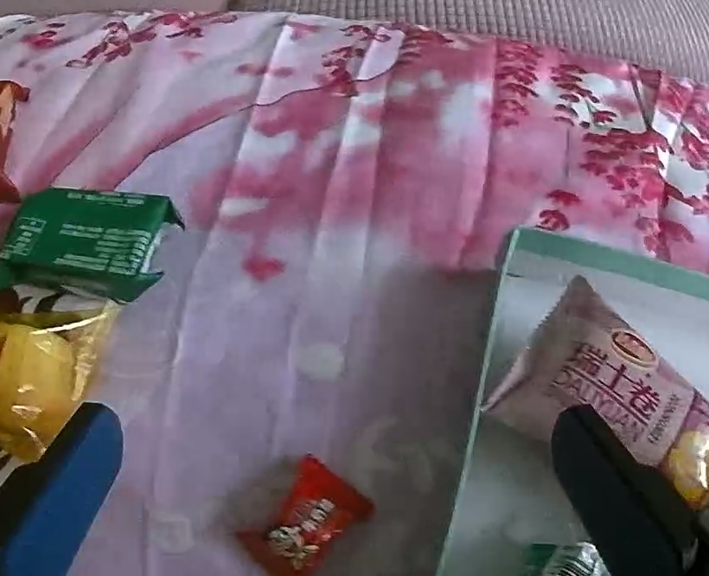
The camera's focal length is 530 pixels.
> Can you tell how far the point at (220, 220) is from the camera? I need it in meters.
0.220 m.
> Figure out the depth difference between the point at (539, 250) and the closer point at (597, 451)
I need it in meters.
0.102 m.
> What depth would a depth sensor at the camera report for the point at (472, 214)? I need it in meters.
0.224 m.
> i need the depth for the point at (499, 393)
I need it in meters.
0.160 m.
